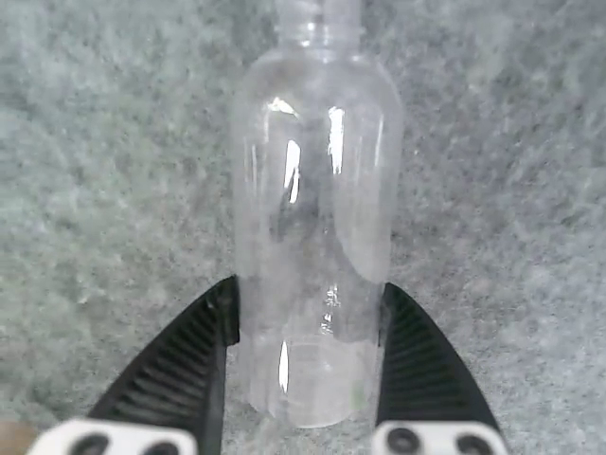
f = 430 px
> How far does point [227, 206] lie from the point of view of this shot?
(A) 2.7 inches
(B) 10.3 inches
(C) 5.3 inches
(C) 5.3 inches
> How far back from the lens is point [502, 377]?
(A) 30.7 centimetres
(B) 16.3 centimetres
(B) 16.3 centimetres
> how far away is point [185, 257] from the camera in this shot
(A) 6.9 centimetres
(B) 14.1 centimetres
(B) 14.1 centimetres
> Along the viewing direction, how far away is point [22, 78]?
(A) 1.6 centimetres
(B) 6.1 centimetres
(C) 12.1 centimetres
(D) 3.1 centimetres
(C) 12.1 centimetres
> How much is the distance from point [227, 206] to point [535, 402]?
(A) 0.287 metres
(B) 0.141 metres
(B) 0.141 metres
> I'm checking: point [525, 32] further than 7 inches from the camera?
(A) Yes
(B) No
(B) No
